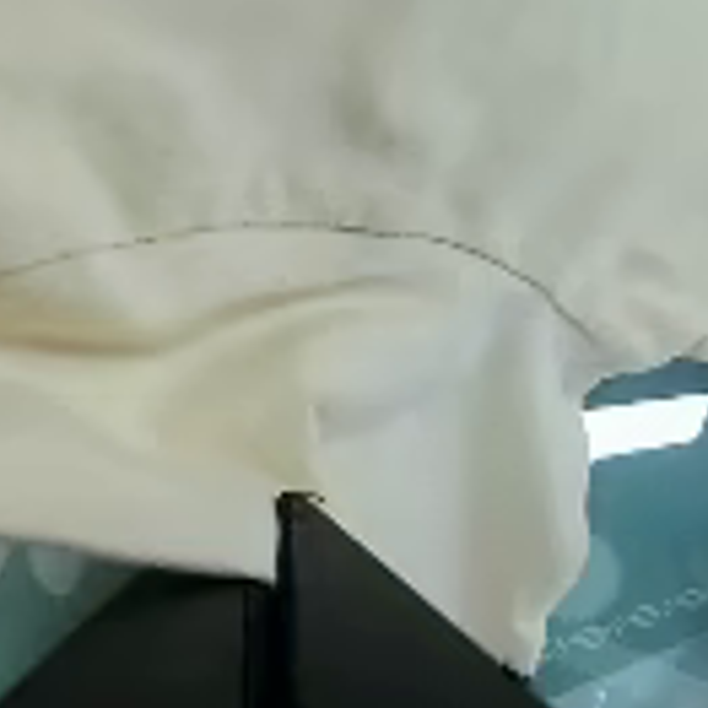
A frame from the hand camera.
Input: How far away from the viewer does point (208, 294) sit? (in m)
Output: About 0.198 m.
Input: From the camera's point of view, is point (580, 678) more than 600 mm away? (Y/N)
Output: N
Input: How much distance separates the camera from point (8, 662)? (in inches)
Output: 8.2 in, roughly.
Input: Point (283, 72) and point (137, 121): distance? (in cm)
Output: About 3.0 cm apart.
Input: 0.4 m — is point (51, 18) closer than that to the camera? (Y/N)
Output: Y
